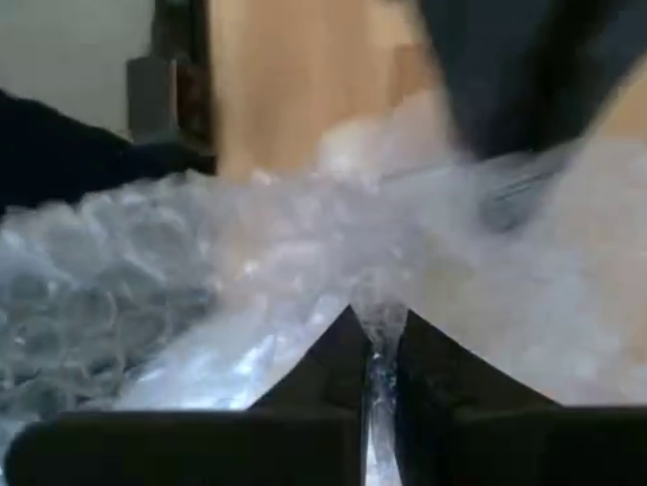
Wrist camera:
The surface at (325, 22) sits 0.255m from the camera.
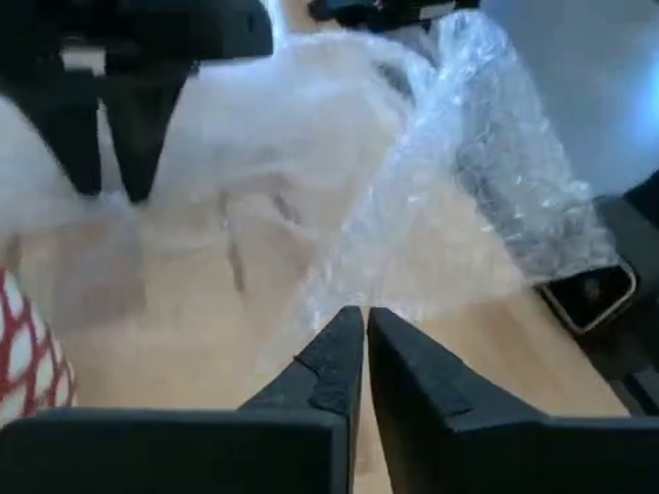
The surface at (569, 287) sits 0.215m from the camera.
